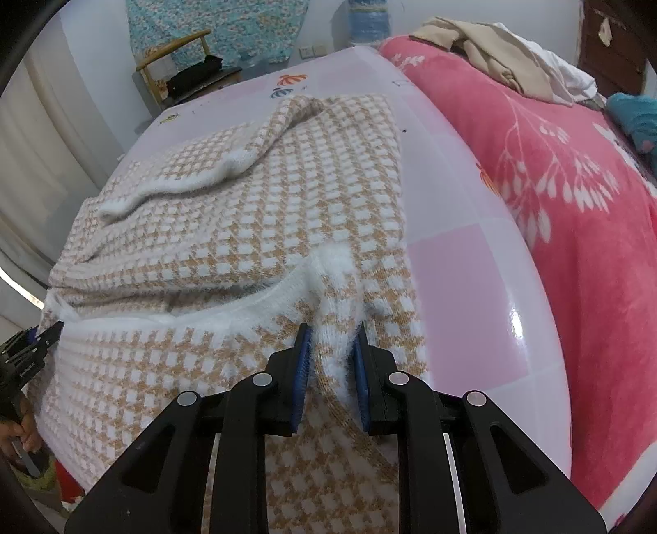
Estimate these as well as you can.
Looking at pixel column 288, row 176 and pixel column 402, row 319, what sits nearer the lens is pixel column 402, row 319.
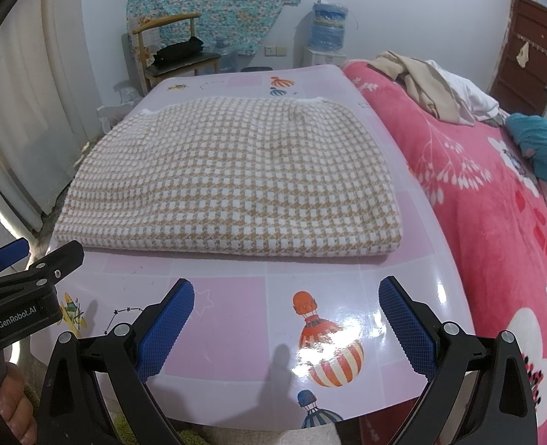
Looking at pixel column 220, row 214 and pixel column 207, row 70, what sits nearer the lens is pixel column 220, row 214.
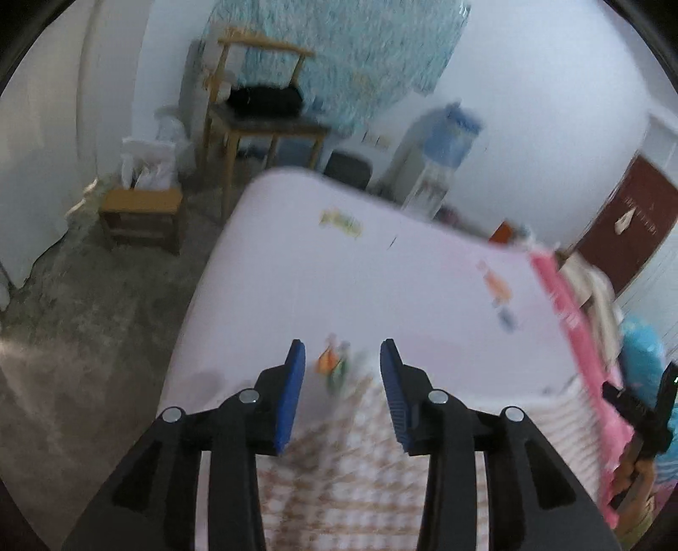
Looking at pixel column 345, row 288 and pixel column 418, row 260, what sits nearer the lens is pixel column 345, row 288.
